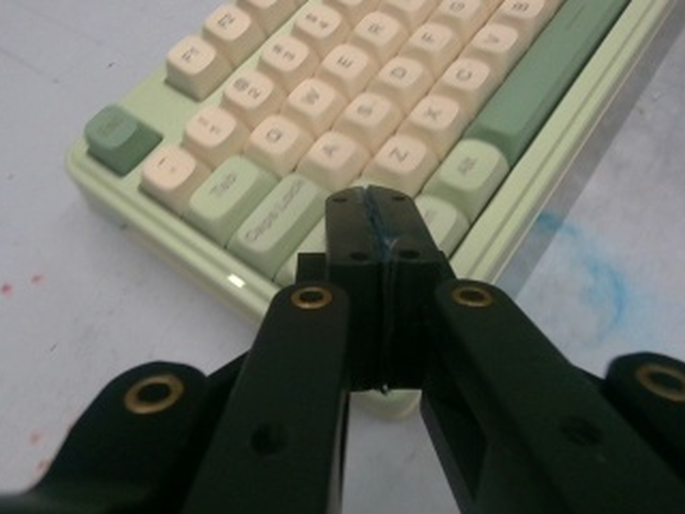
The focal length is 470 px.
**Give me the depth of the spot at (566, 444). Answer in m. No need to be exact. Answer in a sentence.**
It's about 0.05m away.

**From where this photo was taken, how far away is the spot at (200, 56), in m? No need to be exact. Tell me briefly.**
Maybe 0.16m.

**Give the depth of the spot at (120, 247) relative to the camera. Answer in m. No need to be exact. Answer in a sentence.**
The spot at (120, 247) sits about 0.18m away.

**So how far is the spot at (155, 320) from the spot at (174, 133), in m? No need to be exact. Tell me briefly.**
0.06m or so.

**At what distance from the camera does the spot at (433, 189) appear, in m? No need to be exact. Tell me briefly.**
Roughly 0.14m.

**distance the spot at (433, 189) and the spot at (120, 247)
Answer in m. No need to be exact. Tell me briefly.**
About 0.12m, straight-line.

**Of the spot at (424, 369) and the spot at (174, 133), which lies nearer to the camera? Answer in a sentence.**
The spot at (424, 369) is closest.

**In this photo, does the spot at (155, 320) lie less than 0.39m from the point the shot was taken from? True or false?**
True

